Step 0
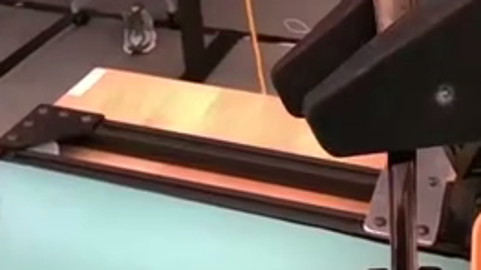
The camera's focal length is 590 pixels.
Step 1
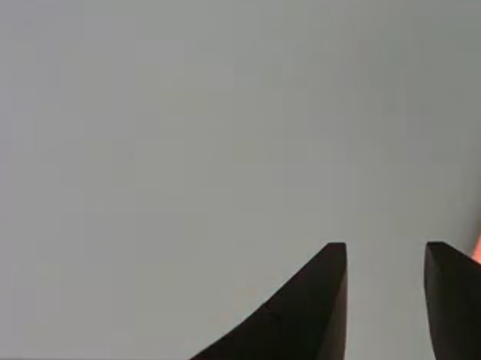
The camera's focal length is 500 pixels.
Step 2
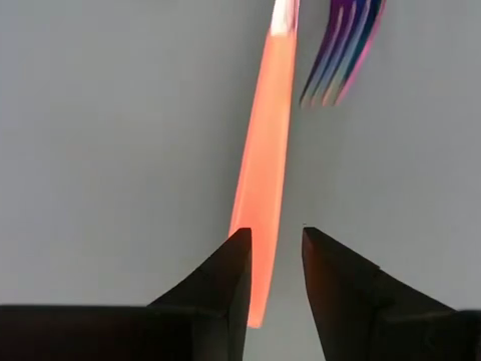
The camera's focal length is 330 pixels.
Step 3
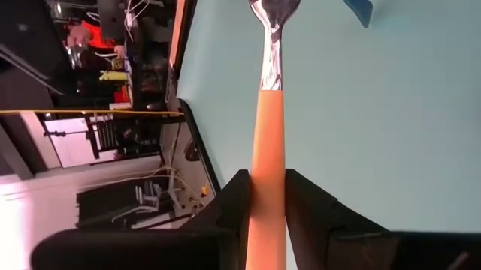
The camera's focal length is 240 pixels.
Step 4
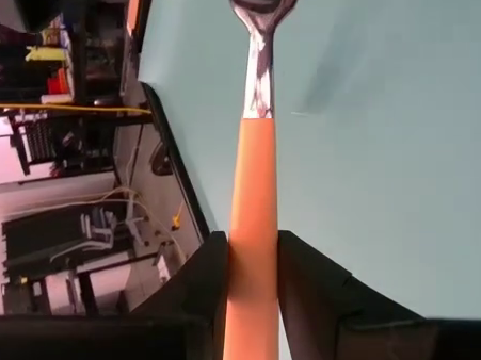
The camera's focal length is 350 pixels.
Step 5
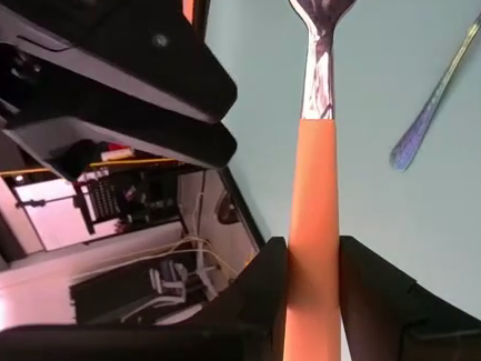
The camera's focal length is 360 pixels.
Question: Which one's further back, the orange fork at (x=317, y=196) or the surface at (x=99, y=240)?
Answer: the surface at (x=99, y=240)

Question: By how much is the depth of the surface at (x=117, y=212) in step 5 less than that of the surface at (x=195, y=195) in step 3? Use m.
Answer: 1.1 metres

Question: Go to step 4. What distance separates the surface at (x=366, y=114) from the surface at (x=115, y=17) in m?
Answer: about 2.5 metres

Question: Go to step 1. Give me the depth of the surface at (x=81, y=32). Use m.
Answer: about 0.2 metres

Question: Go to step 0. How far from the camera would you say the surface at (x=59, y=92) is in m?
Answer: about 2.3 metres

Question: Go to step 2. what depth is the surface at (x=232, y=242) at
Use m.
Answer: about 0.1 metres

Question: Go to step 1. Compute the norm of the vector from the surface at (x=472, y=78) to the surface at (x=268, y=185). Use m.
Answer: about 0.1 metres

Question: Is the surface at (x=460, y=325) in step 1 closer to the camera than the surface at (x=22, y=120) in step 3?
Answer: yes

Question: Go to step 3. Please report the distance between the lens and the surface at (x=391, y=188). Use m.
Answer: about 0.2 metres

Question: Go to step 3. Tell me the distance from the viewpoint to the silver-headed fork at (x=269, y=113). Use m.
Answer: about 0.1 metres

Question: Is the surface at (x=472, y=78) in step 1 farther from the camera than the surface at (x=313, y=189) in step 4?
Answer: no

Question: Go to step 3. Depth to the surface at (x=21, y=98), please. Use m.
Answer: about 3.1 metres

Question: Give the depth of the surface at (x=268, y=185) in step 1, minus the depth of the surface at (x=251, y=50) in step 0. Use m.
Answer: -2.2 metres

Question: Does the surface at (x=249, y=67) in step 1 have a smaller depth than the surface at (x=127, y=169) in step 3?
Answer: yes

